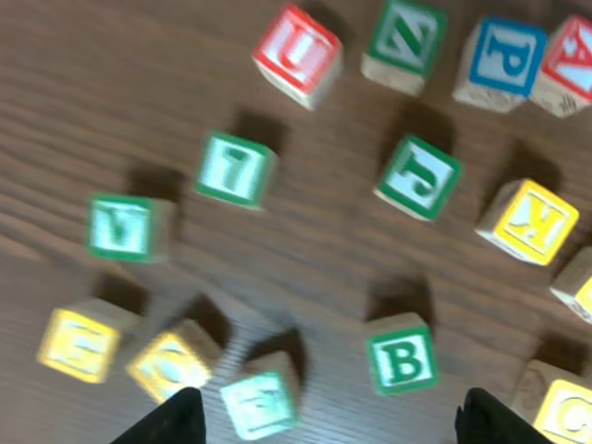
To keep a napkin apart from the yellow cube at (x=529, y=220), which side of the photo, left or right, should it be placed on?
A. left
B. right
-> A
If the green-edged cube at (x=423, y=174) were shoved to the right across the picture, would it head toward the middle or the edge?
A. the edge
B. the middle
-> A
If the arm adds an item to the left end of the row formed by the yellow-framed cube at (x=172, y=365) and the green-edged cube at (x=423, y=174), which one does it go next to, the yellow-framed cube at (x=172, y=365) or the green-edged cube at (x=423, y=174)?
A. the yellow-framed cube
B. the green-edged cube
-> A
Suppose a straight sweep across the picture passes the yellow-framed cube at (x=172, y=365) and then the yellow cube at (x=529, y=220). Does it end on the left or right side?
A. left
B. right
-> B
